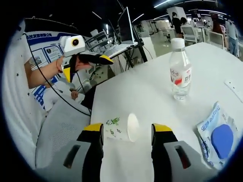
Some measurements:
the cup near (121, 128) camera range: 6.1in
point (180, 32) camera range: 77.9in
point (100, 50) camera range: 166.5in
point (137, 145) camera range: 6.3in
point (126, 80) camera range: 16.5in
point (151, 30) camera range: 158.2in
